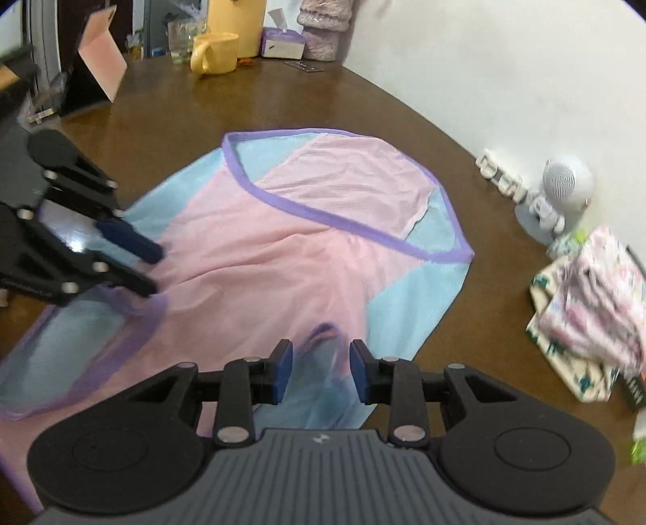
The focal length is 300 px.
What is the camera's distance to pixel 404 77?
1.771 feet

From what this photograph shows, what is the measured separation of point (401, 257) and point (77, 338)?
28.2 cm

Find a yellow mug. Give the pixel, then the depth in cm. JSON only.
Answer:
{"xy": [213, 53], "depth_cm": 43.5}

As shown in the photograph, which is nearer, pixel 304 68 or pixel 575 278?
pixel 575 278

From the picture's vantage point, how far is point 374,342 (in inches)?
8.52

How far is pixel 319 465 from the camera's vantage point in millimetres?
47

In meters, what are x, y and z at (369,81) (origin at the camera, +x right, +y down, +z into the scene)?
(0.108, -0.458, 0.603)

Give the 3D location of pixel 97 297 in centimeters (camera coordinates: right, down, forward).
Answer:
(-17.3, 1.6, 18.5)

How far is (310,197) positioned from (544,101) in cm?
41.1

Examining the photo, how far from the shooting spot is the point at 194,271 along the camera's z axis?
0.710 ft

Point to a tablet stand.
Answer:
(96, 69)

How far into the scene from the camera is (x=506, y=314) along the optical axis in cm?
26.7

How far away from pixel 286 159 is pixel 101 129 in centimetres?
30.6

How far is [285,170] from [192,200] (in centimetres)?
10.6

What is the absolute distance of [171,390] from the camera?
69 mm

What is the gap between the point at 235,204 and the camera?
268 millimetres

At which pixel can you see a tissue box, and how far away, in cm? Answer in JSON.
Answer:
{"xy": [282, 45], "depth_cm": 57.3}

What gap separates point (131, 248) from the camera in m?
0.187

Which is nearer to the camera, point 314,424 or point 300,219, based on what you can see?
point 314,424

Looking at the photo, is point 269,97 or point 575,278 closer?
point 575,278
